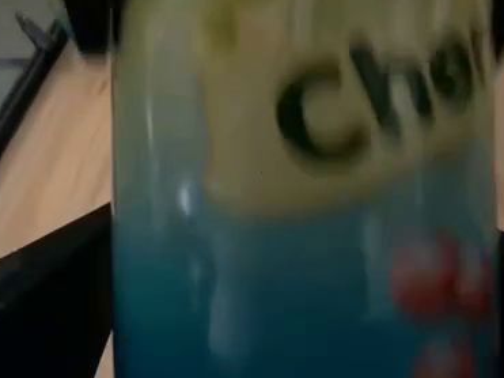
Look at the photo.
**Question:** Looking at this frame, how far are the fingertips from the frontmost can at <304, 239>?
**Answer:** About 5.5 centimeters straight-line.

